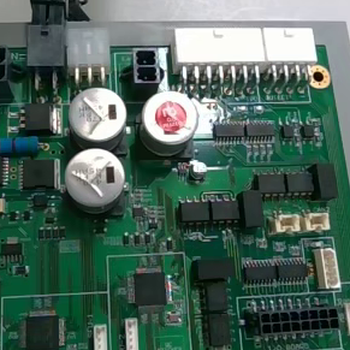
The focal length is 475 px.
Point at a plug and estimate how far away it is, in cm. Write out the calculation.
Position in the image: (45, 42)
Opposite edges: (26, 46), (65, 46)
Size in pixels = 65 - 26 = 39 px
True size ≈ 1.2 cm
Distance = focal length × true size / size in pixels = 475 × 1.2 / 39 = 14.6 cm
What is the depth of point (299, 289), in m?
0.150
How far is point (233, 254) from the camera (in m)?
0.152
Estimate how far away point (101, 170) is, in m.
0.139
